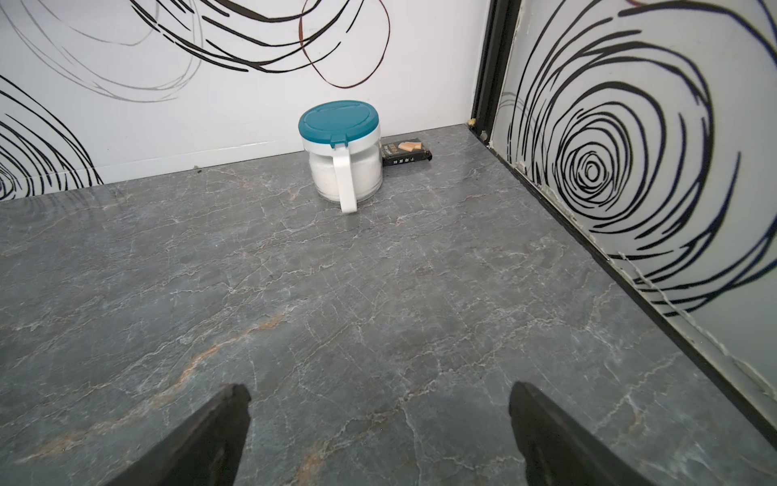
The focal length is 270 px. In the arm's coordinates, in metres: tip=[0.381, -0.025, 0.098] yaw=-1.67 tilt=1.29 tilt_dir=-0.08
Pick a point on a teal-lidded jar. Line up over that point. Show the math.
Teal-lidded jar: at (341, 125)
Where the gripper would land: (388, 457)
Error right in the picture ≈ -0.035 m
Error up in the picture ≈ 0.237 m
Picture right, in the arm's axes = (cos(yaw), sin(yaw)) = (cos(-1.67), sin(-1.67)) = (-0.099, -0.995)
Picture up, in the arm's axes = (-sin(yaw), cos(yaw)) = (0.995, -0.099)
Move = error right · picture right + error up · picture up = -0.035 · (-0.099, -0.995) + 0.237 · (0.995, -0.099) = (0.239, 0.011) m
Target = tip + move = (0.381, -0.025) + (0.239, 0.011) = (0.620, -0.014) m
Length of the move = √(0.239² + 0.011²) = 0.239 m
Lined up to begin with (within 0.02 m)? 0.239 ≥ 0.02, so no
